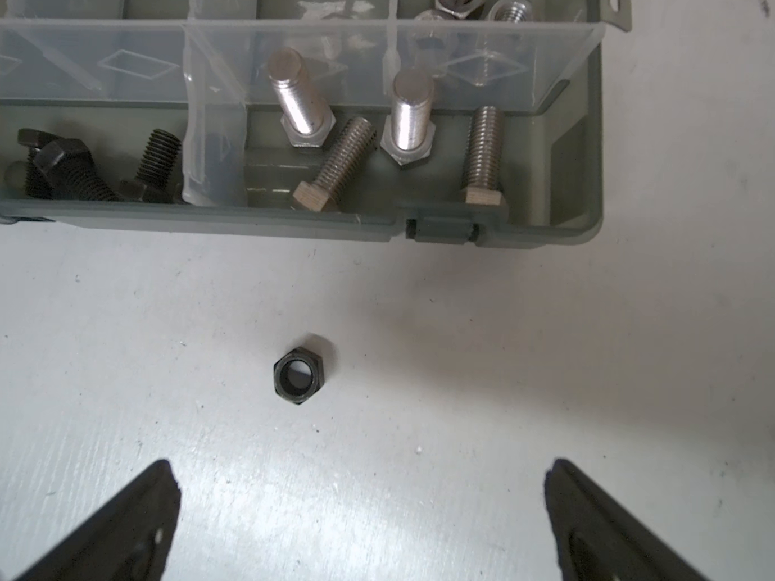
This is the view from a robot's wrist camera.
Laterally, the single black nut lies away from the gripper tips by 2.5 cm left.
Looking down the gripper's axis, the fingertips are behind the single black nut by 7.4 cm.
